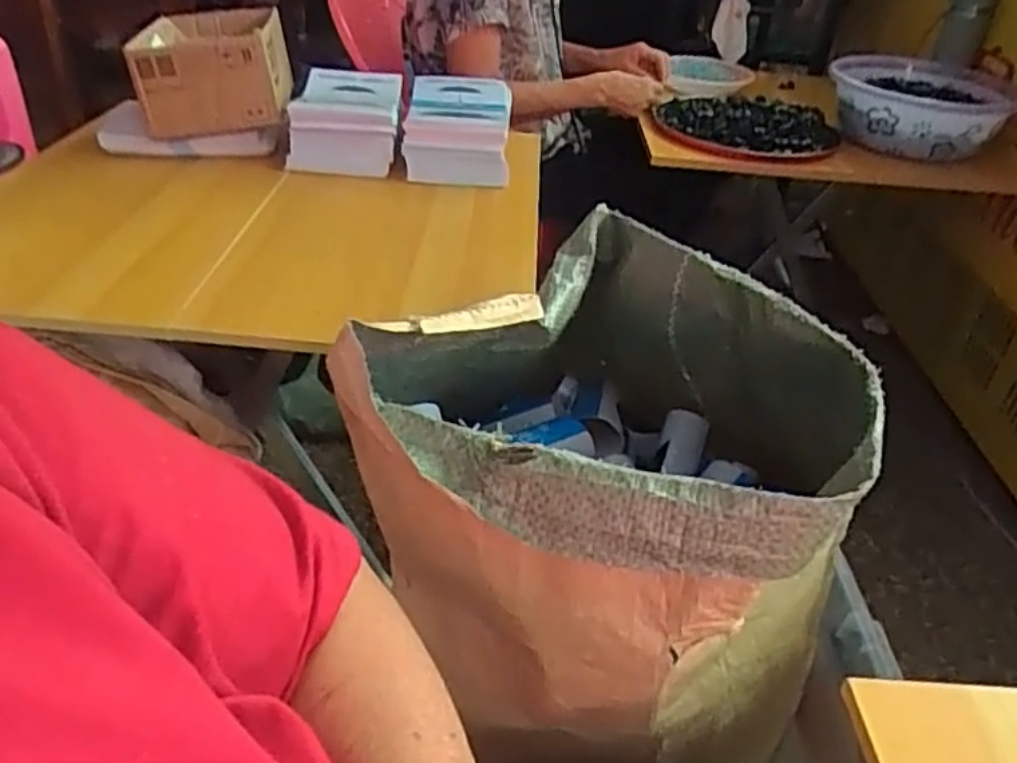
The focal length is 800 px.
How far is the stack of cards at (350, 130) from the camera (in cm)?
98.6
